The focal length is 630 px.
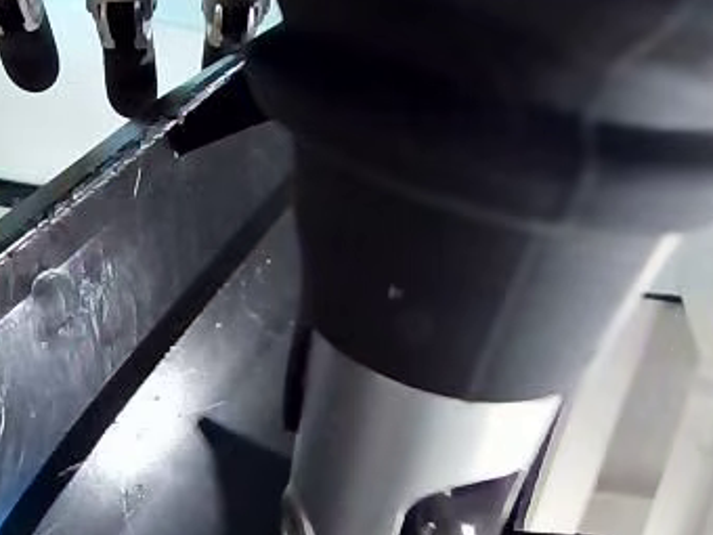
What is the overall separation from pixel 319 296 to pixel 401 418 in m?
0.016

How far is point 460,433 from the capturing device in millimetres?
75

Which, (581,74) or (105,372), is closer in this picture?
(581,74)

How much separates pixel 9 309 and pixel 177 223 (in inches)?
1.54

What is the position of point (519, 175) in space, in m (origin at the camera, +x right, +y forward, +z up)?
(0.013, 0.057, 0.008)

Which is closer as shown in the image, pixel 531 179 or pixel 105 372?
pixel 531 179

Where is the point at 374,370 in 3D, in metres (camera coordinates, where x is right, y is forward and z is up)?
(0.002, 0.073, -0.011)

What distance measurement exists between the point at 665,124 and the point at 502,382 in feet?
0.095

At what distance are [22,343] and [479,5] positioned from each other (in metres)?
0.100

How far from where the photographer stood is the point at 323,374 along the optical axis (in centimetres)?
7.8

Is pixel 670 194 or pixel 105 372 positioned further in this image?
pixel 105 372

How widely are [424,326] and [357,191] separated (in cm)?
1.5

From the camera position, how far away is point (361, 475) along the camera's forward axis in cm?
8.2

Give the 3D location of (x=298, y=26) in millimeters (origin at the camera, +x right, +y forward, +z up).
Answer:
(-6, 62, 24)

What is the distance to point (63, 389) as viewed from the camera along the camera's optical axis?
12.4 centimetres

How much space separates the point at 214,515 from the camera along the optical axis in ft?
0.539

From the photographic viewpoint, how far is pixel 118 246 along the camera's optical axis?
0.122 m

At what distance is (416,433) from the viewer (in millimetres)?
76

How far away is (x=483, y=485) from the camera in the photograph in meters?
0.083

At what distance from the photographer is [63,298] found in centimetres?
11.5

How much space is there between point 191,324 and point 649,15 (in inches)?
4.61
